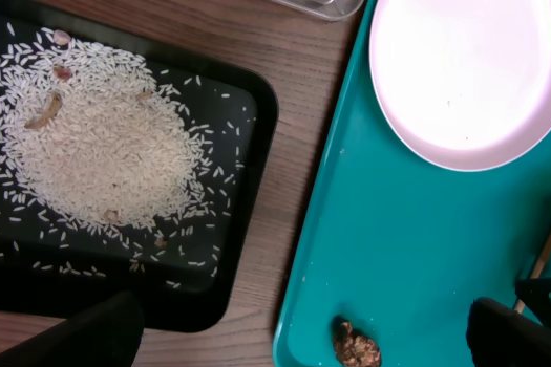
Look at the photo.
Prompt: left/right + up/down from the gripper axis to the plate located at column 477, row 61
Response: right: 0.140 m / up: 0.044 m

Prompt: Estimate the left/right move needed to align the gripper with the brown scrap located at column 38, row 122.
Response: left: 0.176 m

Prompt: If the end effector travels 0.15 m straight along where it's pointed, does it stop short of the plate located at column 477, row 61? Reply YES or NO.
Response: YES

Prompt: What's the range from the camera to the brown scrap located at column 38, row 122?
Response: roughly 0.222 m

